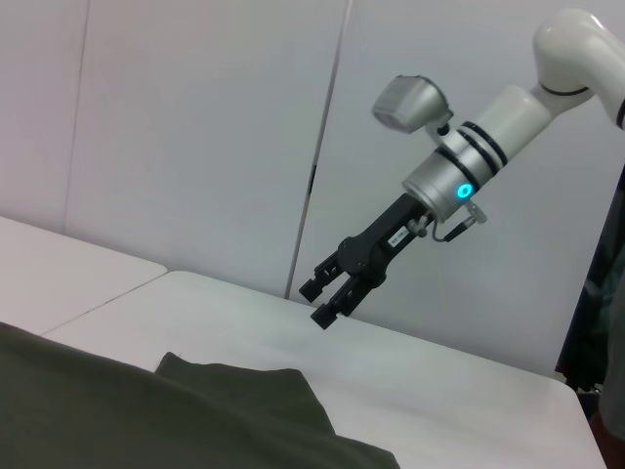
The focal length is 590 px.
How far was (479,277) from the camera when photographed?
0.835m

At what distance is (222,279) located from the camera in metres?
0.916

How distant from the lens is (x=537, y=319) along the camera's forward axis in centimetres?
83.0

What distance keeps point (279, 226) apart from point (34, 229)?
397mm

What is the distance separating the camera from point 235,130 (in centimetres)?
86.7

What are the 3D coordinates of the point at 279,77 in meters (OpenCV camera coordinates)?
(-0.037, -0.225, 0.837)

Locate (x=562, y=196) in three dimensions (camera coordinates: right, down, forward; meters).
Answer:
(0.339, -0.054, 0.792)

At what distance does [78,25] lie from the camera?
2.906ft

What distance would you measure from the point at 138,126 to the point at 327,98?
292 mm

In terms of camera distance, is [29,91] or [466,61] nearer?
[466,61]

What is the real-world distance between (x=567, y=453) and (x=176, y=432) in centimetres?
40.1

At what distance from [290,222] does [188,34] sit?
304 millimetres

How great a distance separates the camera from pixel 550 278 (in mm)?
817

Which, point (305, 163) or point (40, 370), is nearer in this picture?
point (40, 370)

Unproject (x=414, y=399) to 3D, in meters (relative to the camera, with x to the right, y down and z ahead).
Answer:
(0.121, 0.180, 0.666)

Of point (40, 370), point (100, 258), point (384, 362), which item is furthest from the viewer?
point (100, 258)

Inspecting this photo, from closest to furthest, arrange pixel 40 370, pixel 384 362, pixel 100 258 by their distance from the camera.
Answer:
pixel 40 370, pixel 384 362, pixel 100 258

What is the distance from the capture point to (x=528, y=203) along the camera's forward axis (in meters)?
0.802

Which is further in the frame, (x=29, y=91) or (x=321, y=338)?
(x=29, y=91)

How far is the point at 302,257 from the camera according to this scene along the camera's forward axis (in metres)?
0.883

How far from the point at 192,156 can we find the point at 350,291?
1.328 feet

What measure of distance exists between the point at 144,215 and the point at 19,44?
318mm

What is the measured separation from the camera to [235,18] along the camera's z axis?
83.3cm
